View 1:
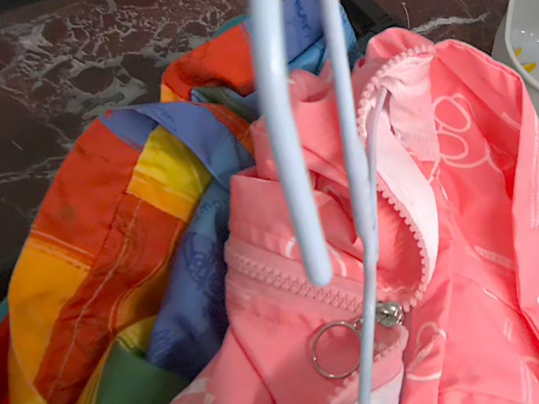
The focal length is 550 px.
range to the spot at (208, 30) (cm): 49
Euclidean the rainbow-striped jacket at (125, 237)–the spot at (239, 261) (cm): 5
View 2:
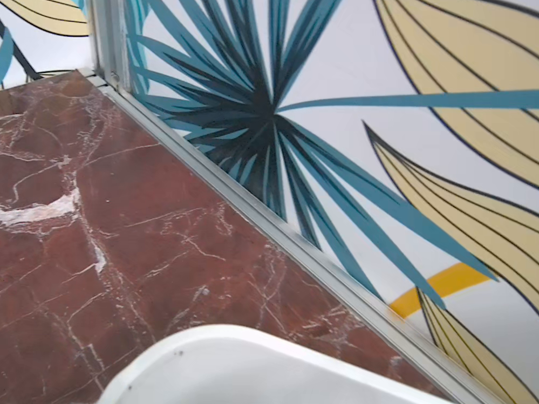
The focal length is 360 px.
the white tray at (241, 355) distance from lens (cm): 15
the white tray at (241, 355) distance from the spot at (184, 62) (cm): 32
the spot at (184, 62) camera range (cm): 38
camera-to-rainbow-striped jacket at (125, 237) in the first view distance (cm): 26
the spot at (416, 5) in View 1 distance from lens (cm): 56
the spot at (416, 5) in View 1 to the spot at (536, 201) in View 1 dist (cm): 37
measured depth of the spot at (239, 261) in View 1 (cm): 24
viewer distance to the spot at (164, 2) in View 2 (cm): 37
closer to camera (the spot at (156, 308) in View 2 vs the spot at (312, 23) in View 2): spot at (156, 308) in View 2
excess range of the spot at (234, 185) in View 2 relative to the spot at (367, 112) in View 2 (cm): 12
